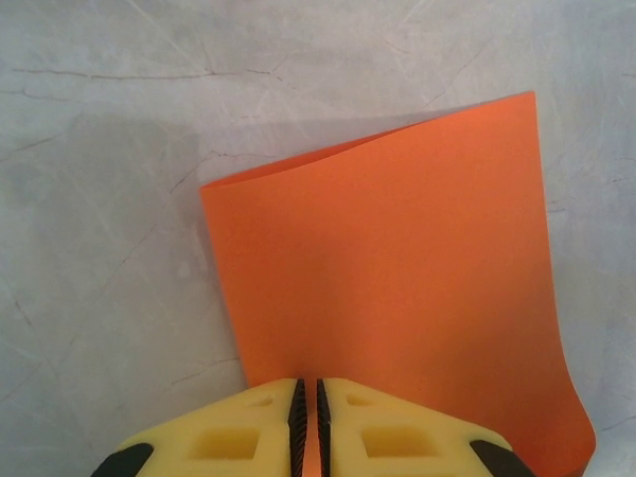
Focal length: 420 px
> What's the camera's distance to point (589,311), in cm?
13.6 centimetres
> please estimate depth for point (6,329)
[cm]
6.8 centimetres
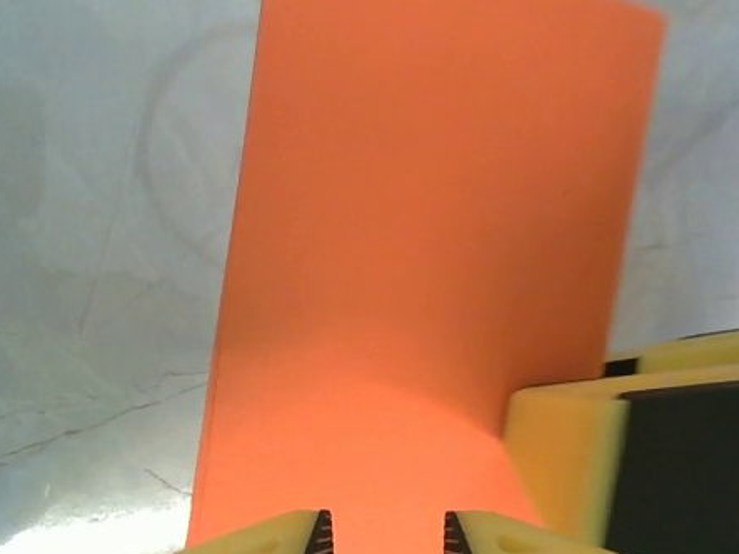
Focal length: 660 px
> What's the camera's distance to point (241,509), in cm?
12.1 centimetres
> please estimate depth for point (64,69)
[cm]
9.5 centimetres
